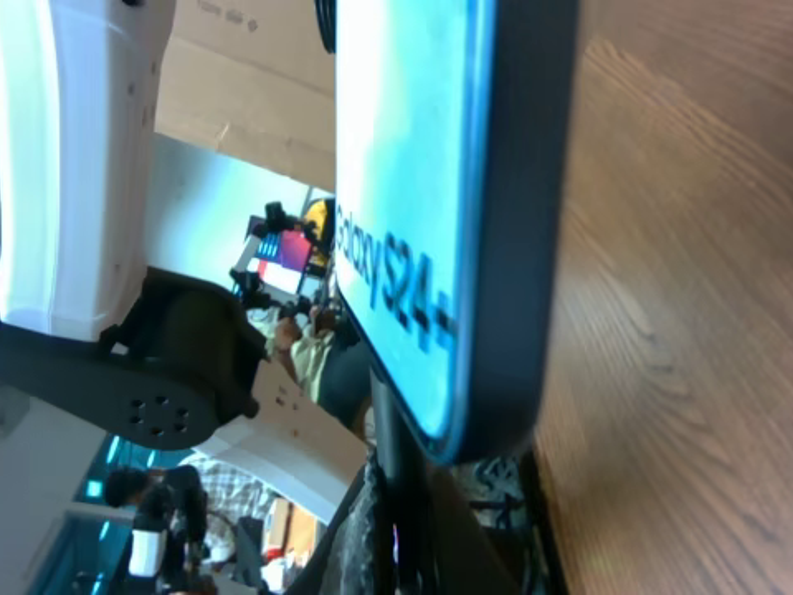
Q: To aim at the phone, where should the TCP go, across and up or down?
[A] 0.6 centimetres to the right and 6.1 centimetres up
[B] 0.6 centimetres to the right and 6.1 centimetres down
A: [A] 0.6 centimetres to the right and 6.1 centimetres up
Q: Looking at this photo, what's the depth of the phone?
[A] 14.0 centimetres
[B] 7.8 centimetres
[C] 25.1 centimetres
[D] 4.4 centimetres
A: [D] 4.4 centimetres
